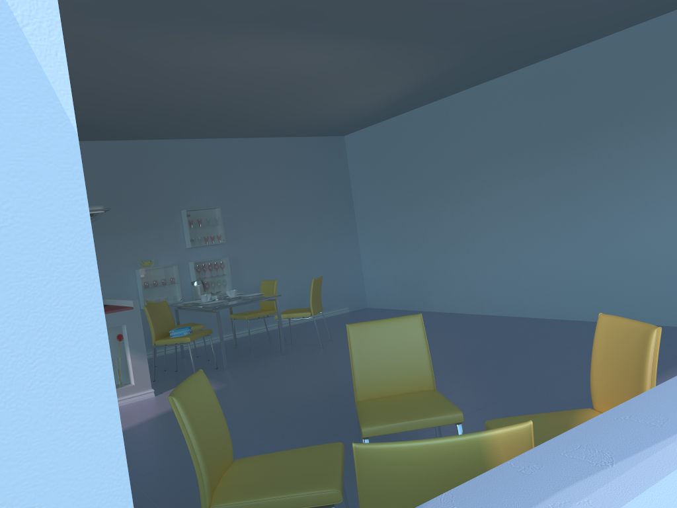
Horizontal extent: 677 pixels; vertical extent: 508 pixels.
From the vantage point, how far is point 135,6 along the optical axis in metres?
3.24

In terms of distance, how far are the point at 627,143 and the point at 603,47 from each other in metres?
0.90

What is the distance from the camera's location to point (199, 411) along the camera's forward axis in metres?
1.86

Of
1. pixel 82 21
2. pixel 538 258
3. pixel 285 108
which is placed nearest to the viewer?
pixel 82 21

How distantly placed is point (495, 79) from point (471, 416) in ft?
13.4

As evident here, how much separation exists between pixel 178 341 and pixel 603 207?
3.94 meters

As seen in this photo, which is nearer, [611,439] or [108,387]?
[108,387]

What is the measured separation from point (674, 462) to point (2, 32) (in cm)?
94

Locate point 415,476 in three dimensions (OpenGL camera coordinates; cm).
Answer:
(15, -42, -111)

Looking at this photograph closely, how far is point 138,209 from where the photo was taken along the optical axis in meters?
6.73

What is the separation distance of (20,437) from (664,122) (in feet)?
17.4

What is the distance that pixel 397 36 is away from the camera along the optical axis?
4362mm

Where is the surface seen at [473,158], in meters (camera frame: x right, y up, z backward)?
(1.47, 1.04, -6.39)

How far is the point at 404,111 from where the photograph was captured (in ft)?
23.7

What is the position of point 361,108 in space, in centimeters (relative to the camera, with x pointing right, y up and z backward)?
(26, 167, -670)

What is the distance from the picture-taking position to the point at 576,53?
5.37 metres

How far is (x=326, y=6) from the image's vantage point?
11.8 ft

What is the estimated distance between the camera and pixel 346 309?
27.1ft

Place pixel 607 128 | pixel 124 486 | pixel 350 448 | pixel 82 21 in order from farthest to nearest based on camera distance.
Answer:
pixel 607 128, pixel 82 21, pixel 350 448, pixel 124 486

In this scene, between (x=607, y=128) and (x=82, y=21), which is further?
(x=607, y=128)

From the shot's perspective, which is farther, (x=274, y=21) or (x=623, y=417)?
(x=274, y=21)

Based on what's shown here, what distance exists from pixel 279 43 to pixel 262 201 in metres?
3.62

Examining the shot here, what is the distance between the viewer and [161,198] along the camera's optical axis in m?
6.89
